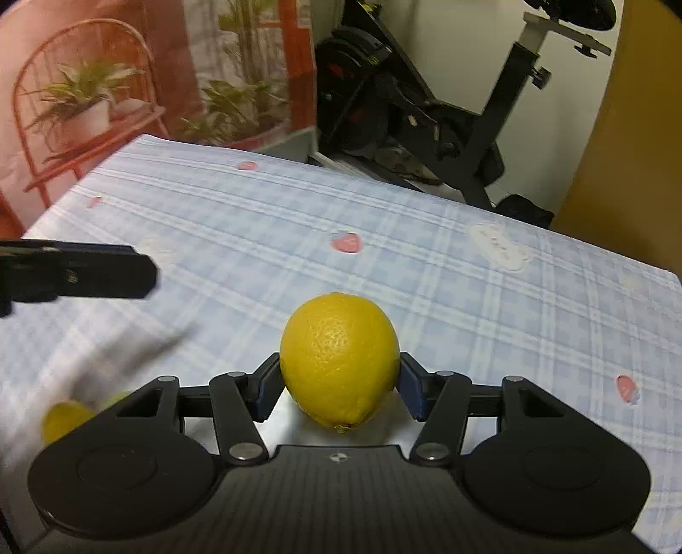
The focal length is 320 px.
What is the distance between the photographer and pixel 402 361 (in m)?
0.125

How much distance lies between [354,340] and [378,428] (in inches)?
3.30

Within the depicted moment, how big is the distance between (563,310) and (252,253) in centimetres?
26.2

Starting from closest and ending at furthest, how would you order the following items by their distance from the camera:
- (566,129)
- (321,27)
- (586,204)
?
(586,204) → (566,129) → (321,27)

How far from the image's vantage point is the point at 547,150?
791mm

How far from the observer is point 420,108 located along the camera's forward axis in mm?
608

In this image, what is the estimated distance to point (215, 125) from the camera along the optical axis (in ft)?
2.662

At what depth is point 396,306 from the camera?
0.221 meters

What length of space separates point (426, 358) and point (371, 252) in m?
0.098

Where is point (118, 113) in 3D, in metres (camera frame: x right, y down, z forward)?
(-0.571, -0.438, 0.593)

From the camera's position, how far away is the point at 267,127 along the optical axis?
0.917 metres

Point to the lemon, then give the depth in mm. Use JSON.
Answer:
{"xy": [340, 360], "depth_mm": 112}

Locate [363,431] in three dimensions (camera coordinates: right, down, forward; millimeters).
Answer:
(14, 85, 167)

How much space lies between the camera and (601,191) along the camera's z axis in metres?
0.289

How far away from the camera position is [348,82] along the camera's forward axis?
90.2 centimetres

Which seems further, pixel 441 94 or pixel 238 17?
pixel 441 94

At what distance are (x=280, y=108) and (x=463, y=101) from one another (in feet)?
2.066

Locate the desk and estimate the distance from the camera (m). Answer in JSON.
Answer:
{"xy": [469, 298], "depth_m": 0.223}

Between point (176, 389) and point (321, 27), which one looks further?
point (321, 27)
